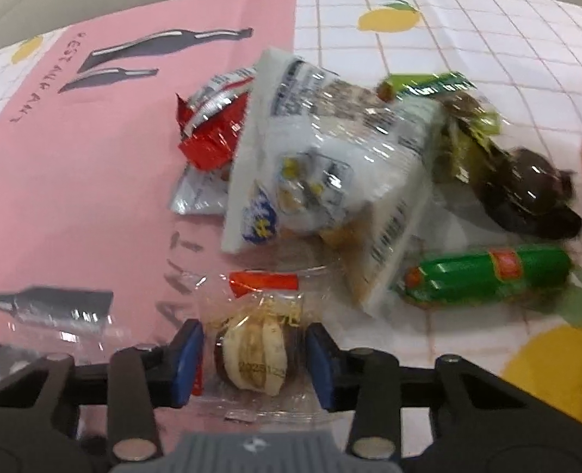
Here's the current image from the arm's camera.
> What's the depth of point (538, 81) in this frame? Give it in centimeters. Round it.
Around 26 cm.
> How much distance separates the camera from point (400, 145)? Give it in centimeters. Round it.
It's roughly 15 cm from the lens.
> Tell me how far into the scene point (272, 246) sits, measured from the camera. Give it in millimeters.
Estimated at 201 mm.
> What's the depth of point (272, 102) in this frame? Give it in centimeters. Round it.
Estimated at 17 cm.
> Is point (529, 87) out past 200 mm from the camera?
yes
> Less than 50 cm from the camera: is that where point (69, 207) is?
yes
